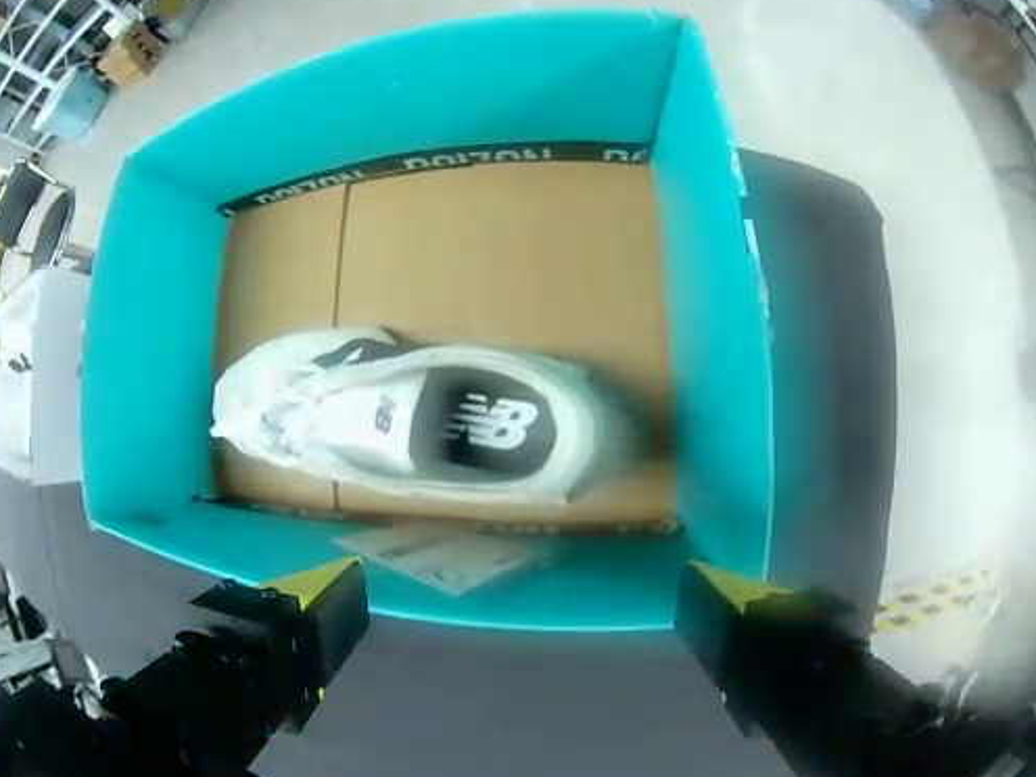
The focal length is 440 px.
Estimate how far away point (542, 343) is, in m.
0.303
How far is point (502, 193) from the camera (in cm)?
30.6
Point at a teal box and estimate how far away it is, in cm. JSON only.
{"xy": [615, 78], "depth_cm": 20.3}
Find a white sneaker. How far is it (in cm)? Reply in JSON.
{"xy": [452, 422], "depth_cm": 25.4}
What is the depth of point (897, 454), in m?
0.278
